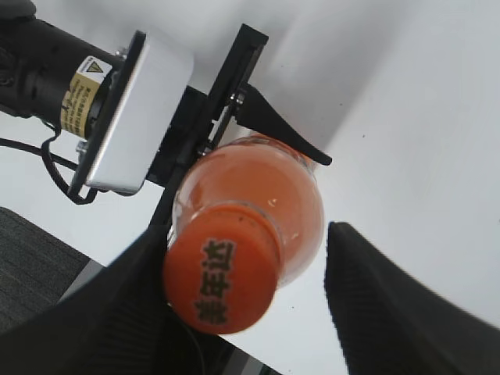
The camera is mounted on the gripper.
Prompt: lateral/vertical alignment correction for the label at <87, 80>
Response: 9.1 centimeters to the left / 3.0 centimeters up

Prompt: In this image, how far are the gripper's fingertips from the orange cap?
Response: 2.5 centimeters

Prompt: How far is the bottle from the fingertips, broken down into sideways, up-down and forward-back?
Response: 0.0 centimeters to the left / 2.0 centimeters up / 0.9 centimeters back

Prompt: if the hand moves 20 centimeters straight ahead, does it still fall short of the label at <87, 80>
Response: Nope

